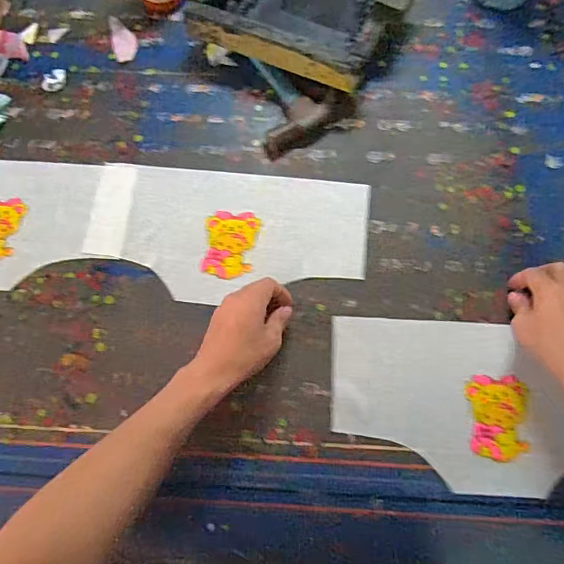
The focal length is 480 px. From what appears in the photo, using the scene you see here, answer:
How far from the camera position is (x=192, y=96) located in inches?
26.15

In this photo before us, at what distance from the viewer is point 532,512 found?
497 mm

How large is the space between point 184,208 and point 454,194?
1.125 ft

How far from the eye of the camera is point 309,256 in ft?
1.906

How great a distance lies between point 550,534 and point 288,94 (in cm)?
58.7

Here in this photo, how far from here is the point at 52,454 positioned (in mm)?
530

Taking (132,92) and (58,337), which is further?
(132,92)

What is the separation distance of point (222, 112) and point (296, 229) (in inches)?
8.18

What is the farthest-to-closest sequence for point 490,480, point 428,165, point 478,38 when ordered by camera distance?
1. point 478,38
2. point 428,165
3. point 490,480

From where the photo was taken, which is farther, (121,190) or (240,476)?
(121,190)

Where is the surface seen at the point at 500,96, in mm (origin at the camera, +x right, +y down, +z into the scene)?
(296, -252, 653)

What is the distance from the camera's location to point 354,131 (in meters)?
0.636

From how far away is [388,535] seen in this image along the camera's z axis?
1.685 ft

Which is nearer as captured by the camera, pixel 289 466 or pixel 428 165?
pixel 289 466

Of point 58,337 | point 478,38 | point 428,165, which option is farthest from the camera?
point 478,38

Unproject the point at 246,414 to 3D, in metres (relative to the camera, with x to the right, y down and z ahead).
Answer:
(-0.038, 0.142, 0.520)

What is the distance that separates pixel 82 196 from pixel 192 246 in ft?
0.519

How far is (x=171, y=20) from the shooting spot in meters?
0.695

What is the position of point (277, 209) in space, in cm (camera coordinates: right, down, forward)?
(-0.6, -9.2, 60.2)

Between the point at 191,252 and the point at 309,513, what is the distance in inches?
12.77

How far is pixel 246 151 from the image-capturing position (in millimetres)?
632

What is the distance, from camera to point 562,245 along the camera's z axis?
58.3cm

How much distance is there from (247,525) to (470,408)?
26.6 cm
